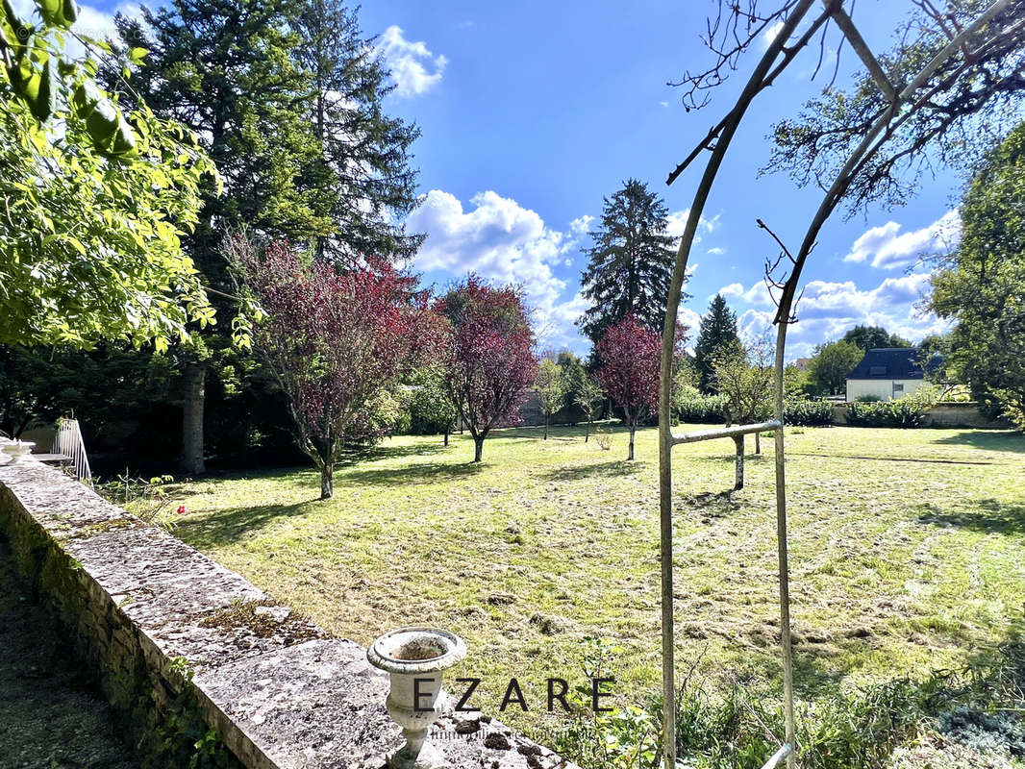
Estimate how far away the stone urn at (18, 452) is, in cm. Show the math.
Opposite edges: (3, 446), (34, 446)
True size ≈ 38.1 cm
Size in the image = 34 − 3 = 31 px
Focal length ≈ 500 px
Distance from the camera = focal length × true size / size in the image = 500 × 38.1 / 31 = 614.5 cm
